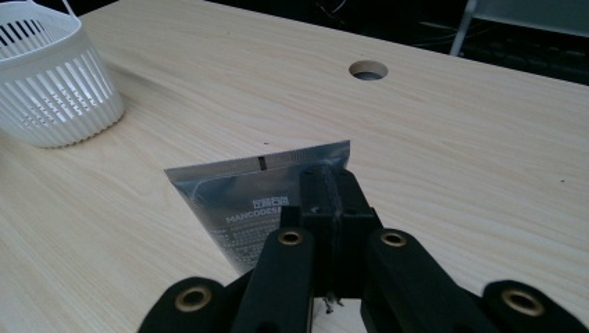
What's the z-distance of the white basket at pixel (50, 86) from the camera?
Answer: About 27.8 centimetres.
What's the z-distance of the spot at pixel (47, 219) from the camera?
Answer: About 26.4 centimetres.
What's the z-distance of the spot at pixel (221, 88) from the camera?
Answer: About 38.5 centimetres.
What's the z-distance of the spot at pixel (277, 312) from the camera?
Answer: About 5.1 centimetres.
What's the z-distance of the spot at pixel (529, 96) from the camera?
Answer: About 33.9 centimetres.
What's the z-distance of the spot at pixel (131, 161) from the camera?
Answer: About 30.7 centimetres.
